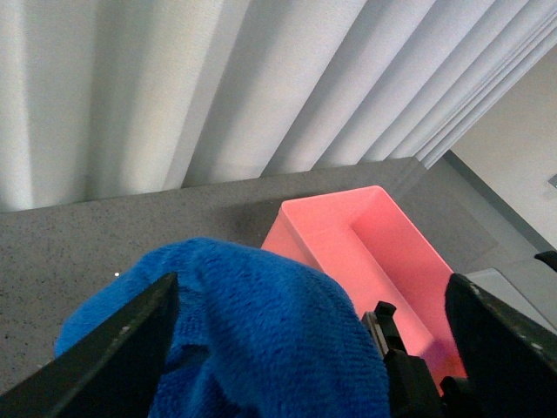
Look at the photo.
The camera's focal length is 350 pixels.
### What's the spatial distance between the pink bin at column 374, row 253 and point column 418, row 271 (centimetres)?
8.6 cm

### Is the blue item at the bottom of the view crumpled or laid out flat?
Crumpled

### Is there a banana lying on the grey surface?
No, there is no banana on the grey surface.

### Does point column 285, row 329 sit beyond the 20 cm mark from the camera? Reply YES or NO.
NO

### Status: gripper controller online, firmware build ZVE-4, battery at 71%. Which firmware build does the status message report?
ZVE-4

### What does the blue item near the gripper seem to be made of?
It seems to be made of soft, fuzzy fabric.

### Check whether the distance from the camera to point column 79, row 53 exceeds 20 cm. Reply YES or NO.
YES

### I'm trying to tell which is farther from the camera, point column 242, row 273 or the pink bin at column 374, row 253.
the pink bin at column 374, row 253

